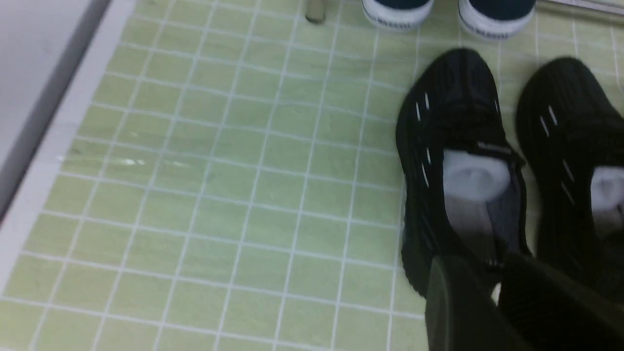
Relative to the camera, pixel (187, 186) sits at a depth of 43.9 centimeters.
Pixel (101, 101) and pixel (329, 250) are 29.1 centimeters apart.
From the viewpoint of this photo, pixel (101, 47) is 50.5 centimeters away.
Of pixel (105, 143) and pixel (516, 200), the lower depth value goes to pixel (516, 200).
